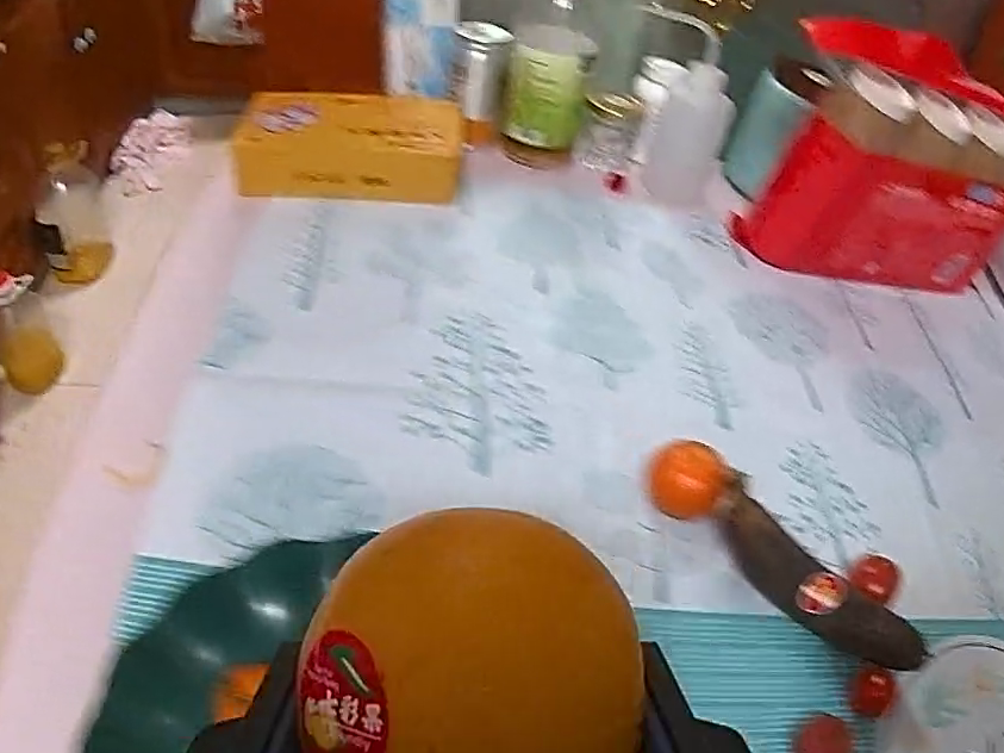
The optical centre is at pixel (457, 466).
Prompt: Where is the blackened banana located with respect to the camera? Answer as x, y, z in centimeters, with axes x right, y down, z forward.
Response: 19.1, 6.8, 35.0

Prompt: x, y, z in centimeters of the mandarin relative to the camera (x right, y down, z forward)?
Response: 12.2, 0.0, 38.5

